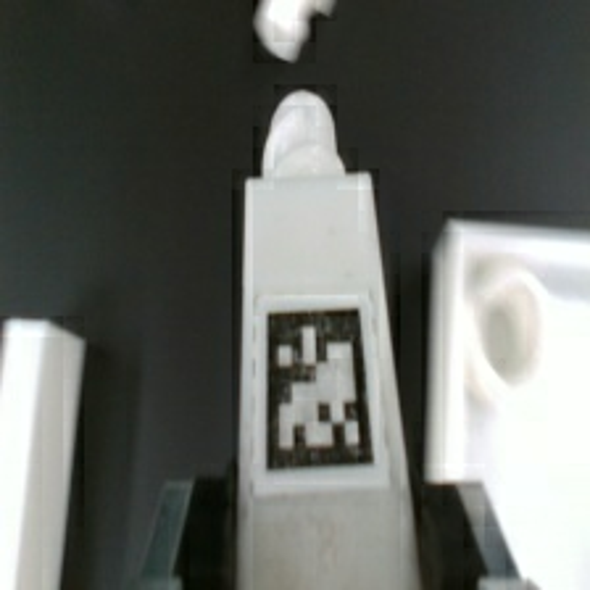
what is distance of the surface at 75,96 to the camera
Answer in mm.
approx. 241 mm
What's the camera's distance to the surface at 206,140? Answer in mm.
approx. 229 mm
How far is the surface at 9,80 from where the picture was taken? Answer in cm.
approx. 24.6 cm
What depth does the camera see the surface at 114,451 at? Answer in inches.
approx. 8.3 in
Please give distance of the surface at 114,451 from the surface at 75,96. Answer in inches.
approx. 4.7 in
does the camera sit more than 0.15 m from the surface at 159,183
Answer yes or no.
yes
